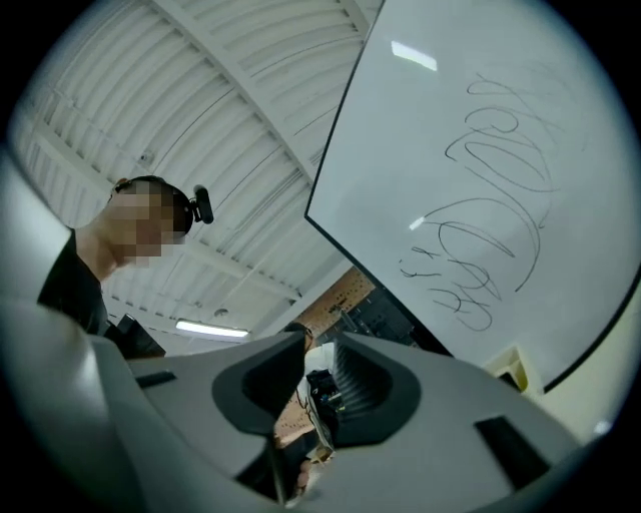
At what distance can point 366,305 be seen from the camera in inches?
63.22

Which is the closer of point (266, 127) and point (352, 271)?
point (266, 127)

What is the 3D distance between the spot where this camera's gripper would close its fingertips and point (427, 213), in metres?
0.31

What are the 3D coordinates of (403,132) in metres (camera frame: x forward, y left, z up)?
(0.273, -0.196, 0.297)

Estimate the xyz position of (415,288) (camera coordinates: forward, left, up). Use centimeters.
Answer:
(29.8, -20.7, -6.8)

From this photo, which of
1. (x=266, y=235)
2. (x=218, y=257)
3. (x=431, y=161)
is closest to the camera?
(x=431, y=161)

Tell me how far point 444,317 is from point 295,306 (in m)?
2.89

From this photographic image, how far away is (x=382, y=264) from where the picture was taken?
36.5 centimetres

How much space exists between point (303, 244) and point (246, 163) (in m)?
1.45

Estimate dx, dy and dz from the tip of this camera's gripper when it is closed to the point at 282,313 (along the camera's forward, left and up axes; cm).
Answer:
(282.4, 76.6, -108.7)

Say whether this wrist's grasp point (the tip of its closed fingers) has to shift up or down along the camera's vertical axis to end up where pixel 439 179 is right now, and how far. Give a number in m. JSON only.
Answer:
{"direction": "up", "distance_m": 0.207}

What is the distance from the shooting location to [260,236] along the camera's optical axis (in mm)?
1940

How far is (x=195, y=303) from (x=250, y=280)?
1.04 metres

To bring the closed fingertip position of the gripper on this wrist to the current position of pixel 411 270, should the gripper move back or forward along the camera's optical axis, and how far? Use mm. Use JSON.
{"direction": "forward", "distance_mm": 198}

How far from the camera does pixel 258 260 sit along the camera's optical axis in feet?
7.02

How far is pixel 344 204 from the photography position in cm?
45.8

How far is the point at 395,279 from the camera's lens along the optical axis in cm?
33.7

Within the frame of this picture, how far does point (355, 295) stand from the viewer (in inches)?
96.11

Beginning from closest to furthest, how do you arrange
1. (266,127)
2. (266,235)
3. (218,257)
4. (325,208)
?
(325,208)
(266,127)
(218,257)
(266,235)

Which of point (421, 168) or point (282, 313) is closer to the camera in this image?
point (421, 168)

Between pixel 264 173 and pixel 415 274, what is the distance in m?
1.73

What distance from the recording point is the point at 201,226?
1429 millimetres

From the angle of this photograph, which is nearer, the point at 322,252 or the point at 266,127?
the point at 266,127

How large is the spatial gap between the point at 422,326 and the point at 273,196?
1851 mm

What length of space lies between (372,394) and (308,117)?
6.668 feet

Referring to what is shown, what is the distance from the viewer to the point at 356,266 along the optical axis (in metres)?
0.44

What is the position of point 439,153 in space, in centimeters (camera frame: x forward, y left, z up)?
(22.3, -23.9, 21.0)
